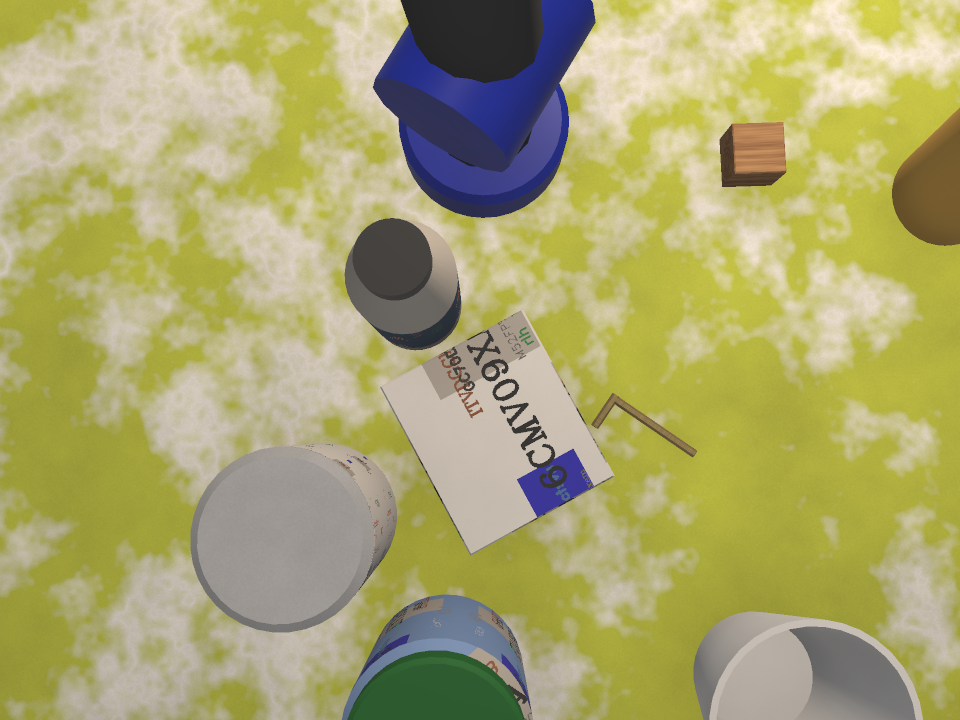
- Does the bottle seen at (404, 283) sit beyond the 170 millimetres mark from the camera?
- Yes
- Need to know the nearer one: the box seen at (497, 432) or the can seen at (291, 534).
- Between the box seen at (497, 432) and the can seen at (291, 534), the one closer to the camera is the can.
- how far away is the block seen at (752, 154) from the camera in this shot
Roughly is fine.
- From the viewpoint of this photo, the block seen at (752, 154) is 467 millimetres away.
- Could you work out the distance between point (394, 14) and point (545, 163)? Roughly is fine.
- The distance separating point (394, 14) and point (545, 163) is roughly 126 millimetres.
